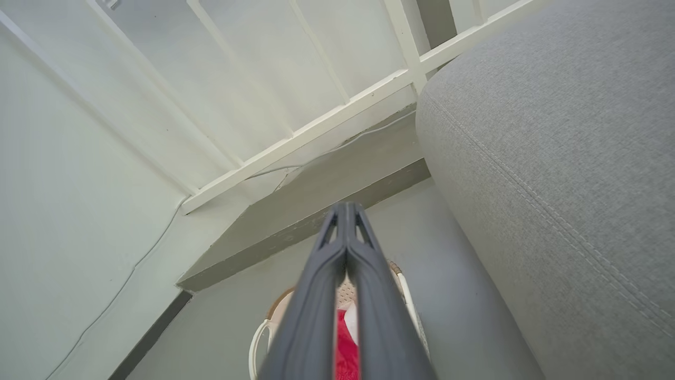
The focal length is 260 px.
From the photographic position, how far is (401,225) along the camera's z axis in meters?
0.666

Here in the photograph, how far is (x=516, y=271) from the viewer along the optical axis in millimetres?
232

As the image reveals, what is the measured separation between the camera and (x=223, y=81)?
89.9 centimetres

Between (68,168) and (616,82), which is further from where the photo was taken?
(68,168)

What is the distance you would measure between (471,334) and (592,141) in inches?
14.67

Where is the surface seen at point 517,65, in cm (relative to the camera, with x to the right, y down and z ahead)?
(21.6, -14.8, 29.9)

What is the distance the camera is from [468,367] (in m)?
0.399

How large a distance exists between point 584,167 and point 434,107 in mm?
238

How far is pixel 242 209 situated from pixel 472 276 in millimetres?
841

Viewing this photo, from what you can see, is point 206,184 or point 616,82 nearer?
point 616,82

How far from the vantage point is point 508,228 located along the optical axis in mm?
232

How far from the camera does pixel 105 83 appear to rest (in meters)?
0.707

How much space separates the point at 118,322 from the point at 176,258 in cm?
24.5

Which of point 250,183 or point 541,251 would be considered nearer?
point 541,251

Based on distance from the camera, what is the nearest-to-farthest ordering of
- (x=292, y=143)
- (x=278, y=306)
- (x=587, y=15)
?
1. (x=587, y=15)
2. (x=278, y=306)
3. (x=292, y=143)

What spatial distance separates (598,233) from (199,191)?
0.948m

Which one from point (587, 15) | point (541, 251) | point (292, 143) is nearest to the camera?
point (541, 251)

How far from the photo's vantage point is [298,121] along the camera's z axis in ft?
3.306

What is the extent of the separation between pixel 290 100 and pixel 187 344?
0.878 meters

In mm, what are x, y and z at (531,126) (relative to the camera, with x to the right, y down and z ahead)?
(182, -58, 235)

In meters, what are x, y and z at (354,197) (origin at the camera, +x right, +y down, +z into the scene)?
(0.053, 0.025, 0.747)

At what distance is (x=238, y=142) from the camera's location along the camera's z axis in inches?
39.85

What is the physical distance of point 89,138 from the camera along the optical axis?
2.279 ft
